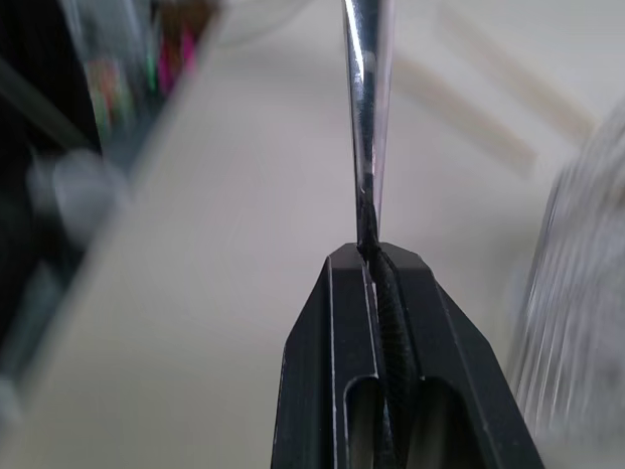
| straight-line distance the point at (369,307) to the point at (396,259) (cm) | 1.7 |
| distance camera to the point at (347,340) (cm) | 6.2 |
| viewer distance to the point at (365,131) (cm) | 8.9 |
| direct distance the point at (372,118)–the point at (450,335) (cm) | 4.9 |
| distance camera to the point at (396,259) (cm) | 8.1 |
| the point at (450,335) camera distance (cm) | 6.4 |
